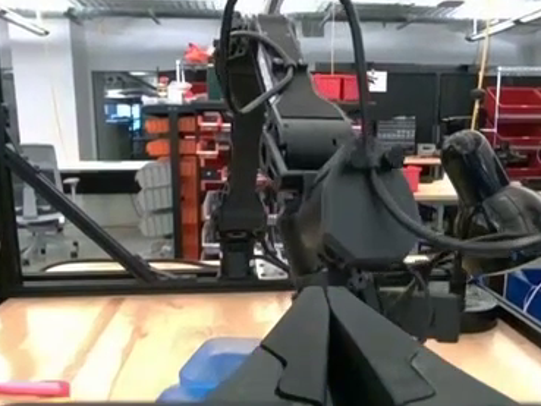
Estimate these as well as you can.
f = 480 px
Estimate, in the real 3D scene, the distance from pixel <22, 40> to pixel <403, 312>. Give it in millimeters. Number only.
5294
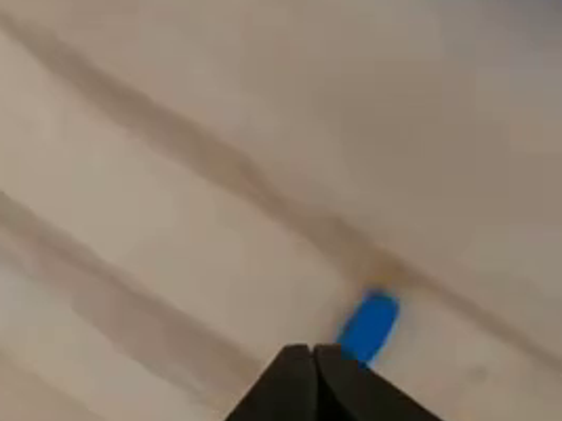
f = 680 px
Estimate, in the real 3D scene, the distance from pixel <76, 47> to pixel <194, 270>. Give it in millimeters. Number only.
70
